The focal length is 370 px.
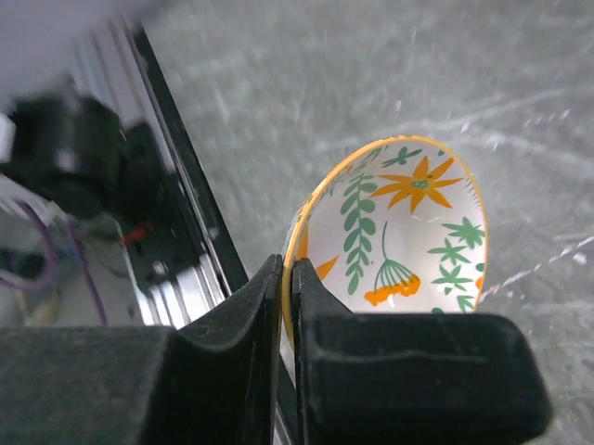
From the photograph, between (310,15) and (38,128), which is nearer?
(38,128)

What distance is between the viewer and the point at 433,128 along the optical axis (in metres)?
0.346

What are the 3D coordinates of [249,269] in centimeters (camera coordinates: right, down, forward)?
(-5.3, 4.8, 35.3)

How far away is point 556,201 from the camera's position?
11.85 inches

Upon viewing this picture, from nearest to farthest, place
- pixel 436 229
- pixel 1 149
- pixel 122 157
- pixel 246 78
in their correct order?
pixel 436 229, pixel 1 149, pixel 122 157, pixel 246 78

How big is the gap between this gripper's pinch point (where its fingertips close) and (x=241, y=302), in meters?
0.057

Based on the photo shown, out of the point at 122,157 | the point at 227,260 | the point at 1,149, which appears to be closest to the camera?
the point at 1,149

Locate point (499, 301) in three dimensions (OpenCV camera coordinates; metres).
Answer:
(0.158, 0.066, 0.291)

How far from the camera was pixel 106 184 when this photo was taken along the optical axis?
0.293 metres

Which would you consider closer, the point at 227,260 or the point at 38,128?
the point at 38,128

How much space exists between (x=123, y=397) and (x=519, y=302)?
0.322 meters

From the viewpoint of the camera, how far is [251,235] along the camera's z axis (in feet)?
1.194

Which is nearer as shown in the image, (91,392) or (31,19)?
(91,392)

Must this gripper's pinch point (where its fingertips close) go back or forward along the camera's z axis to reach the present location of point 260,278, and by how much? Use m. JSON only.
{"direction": "back", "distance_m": 0.035}

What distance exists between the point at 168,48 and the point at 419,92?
32.4 centimetres

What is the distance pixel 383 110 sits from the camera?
1.197 feet

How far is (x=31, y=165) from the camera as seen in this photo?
26.5 cm

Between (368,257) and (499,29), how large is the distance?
31.0 centimetres

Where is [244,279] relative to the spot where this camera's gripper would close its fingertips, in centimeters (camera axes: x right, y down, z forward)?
(-5.5, 4.1, 20.6)

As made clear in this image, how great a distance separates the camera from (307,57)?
0.408 metres

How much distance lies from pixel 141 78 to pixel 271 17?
182mm

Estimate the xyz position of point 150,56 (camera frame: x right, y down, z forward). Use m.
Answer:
(-0.201, -0.215, 0.475)

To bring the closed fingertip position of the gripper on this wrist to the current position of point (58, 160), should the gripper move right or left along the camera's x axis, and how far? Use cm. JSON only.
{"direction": "left", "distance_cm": 17.8}

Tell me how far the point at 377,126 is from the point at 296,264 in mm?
266

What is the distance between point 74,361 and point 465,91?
38.7 centimetres

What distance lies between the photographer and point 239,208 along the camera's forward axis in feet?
1.233

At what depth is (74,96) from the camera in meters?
0.285
